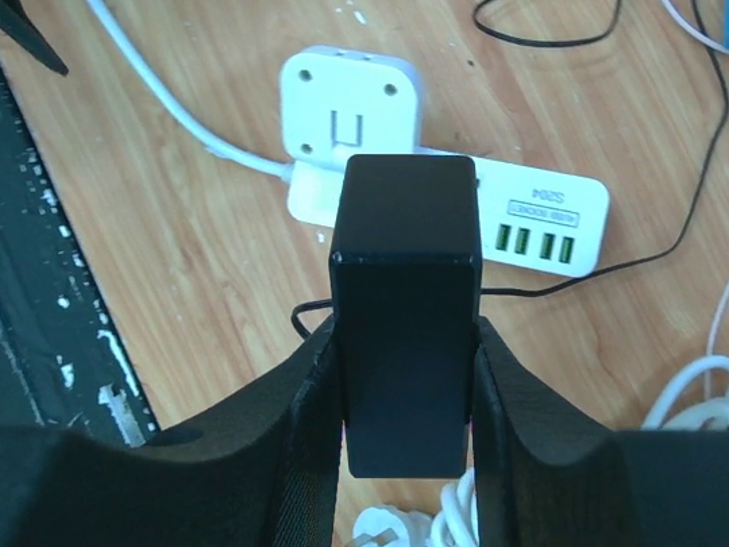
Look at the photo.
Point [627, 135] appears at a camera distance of 291 mm.
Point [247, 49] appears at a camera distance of 341 mm.
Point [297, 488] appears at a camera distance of 92 mm.
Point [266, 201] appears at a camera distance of 341 mm.
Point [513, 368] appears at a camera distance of 105 mm.
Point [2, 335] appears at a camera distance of 380 mm.
